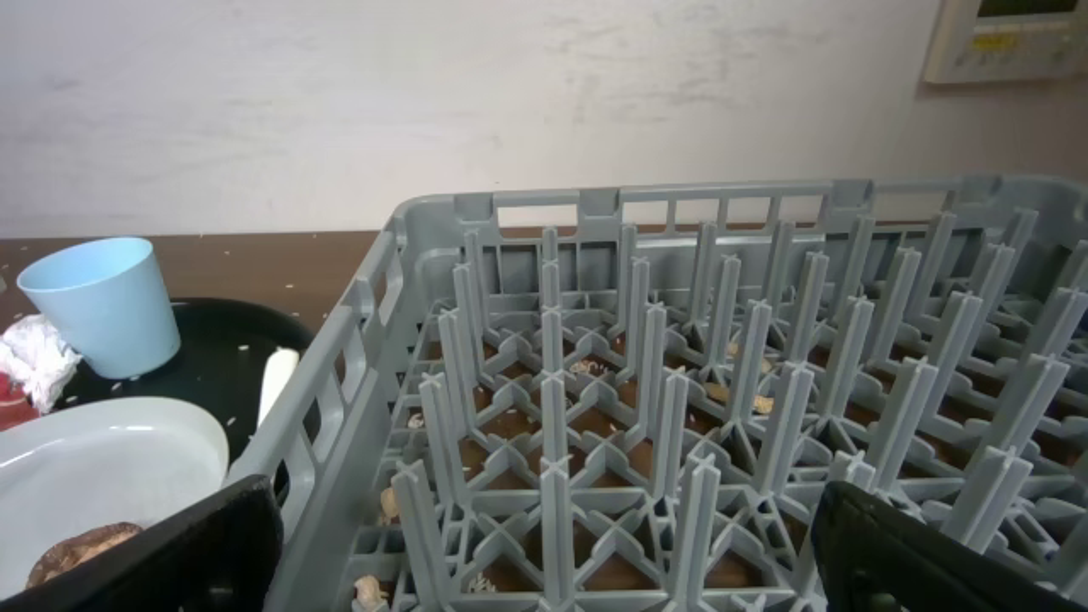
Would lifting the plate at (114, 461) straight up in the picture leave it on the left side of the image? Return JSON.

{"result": "yes"}

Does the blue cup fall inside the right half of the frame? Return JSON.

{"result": "no"}

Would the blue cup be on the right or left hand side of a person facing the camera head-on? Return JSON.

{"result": "right"}

